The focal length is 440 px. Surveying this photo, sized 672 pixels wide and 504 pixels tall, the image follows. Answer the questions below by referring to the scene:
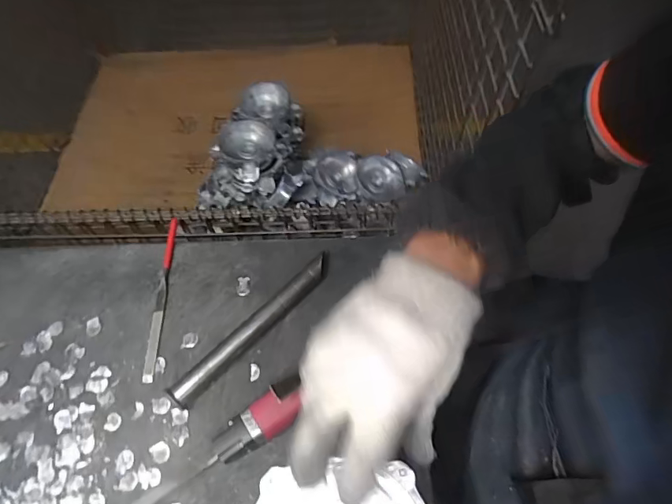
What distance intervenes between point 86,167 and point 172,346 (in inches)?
52.58

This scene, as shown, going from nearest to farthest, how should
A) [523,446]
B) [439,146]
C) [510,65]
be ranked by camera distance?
1. [523,446]
2. [510,65]
3. [439,146]

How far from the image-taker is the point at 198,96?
1.612 meters

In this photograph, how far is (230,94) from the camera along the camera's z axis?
66.14 inches

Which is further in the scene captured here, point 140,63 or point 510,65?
point 140,63

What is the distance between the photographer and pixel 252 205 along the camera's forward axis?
1.091 m

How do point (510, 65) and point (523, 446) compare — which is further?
point (510, 65)

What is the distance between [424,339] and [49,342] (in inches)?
14.69

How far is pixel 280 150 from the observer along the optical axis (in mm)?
1025

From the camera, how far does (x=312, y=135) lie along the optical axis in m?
1.423

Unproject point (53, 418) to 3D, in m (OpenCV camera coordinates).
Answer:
(-0.255, 0.150, 0.397)

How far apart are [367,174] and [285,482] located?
2.984 feet

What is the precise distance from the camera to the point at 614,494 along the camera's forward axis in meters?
0.303

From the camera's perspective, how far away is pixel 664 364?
0.885 feet

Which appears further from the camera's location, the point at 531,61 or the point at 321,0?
the point at 321,0

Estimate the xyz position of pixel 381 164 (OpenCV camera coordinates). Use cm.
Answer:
(12.1, -23.1, 116.9)

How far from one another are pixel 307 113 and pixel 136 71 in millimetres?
644

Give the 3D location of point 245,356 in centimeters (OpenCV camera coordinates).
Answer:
(-8.5, 9.8, 41.5)

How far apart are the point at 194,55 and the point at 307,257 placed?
4.644ft

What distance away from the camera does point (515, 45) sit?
61.7 centimetres

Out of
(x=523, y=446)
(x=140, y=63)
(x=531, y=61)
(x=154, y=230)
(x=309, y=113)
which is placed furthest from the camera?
(x=140, y=63)

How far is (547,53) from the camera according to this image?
0.569 meters

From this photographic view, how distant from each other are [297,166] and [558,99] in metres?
0.985
